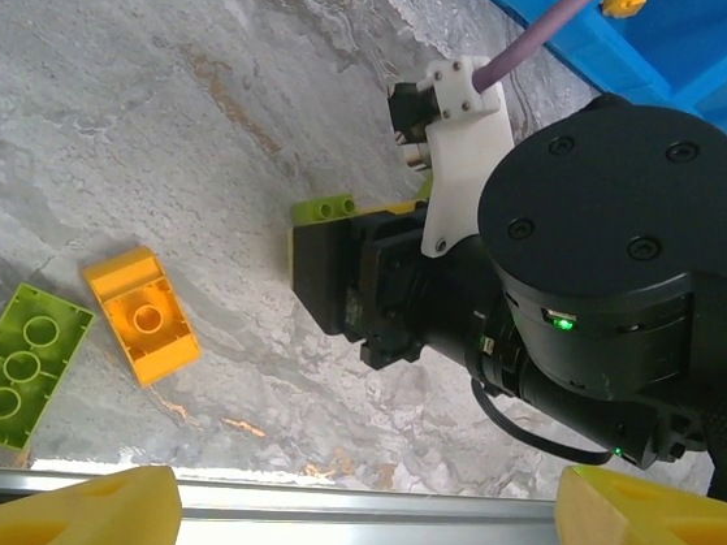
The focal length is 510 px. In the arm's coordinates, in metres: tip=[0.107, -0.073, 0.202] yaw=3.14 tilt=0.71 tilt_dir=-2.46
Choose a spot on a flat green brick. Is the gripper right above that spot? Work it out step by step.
Flat green brick: pixel (16, 366)
Going straight down, the gripper lands at: (159, 369)
Gap right in the image ≈ -0.057 m
Gap up in the image ≈ 0.007 m
Image right, in the arm's axes = (cos(yaw), sin(yaw)) = (cos(3.14), sin(3.14)) = (-1.000, 0.002)
Image up, in the arm's axes = (-sin(yaw), cos(yaw)) = (-0.002, -1.000)
Move = gap right · image right + gap up · image up = -0.057 · (-1.000, 0.002) + 0.007 · (-0.002, -1.000) = (0.057, -0.007) m
Target = tip + move = (0.107, -0.073) + (0.057, -0.007) = (0.164, -0.080) m
Length of the move = √(0.057² + (-0.007)²) = 0.057 m
Lined up (within 0.02 m)? 0.057 ≥ 0.02, so no
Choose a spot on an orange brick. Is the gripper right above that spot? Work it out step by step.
Orange brick: pixel (143, 314)
Going straight down, the gripper lands at: (159, 369)
Gap right in the image ≈ -0.006 m
Gap up in the image ≈ 0.027 m
Image right, in the arm's axes = (cos(yaw), sin(yaw)) = (cos(3.14), sin(3.14)) = (-1.000, 0.002)
Image up, in the arm's axes = (-sin(yaw), cos(yaw)) = (-0.002, -1.000)
Move = gap right · image right + gap up · image up = -0.006 · (-1.000, 0.002) + 0.027 · (-0.002, -1.000) = (0.006, -0.027) m
Target = tip + move = (0.107, -0.073) + (0.006, -0.027) = (0.113, -0.100) m
Length of the move = √(0.006² + (-0.027)²) = 0.028 m
Lined up (within 0.02 m)? 0.028 ≥ 0.02, so no
